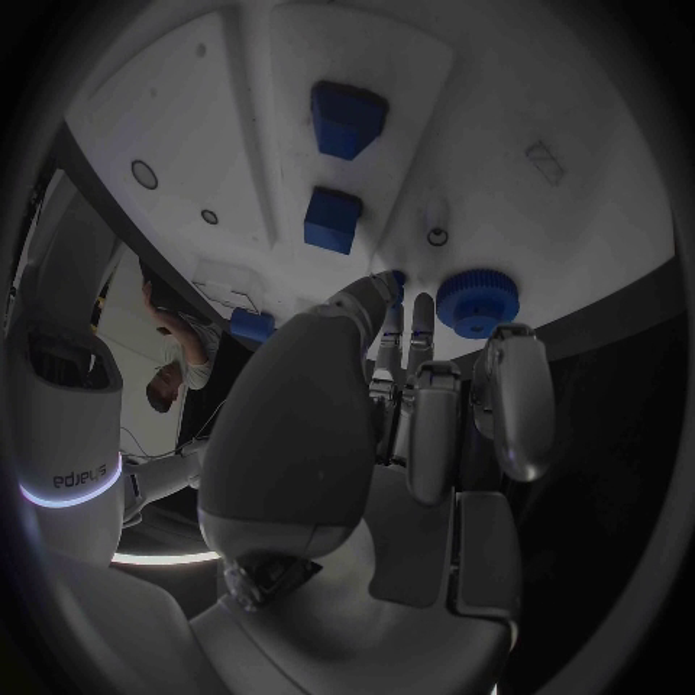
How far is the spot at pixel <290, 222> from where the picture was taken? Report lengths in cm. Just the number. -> 9.3
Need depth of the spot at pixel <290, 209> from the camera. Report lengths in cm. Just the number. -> 8.5
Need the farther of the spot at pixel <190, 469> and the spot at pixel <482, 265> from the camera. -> spot at pixel <190, 469>
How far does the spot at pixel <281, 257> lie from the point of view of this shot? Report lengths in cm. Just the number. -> 13.6
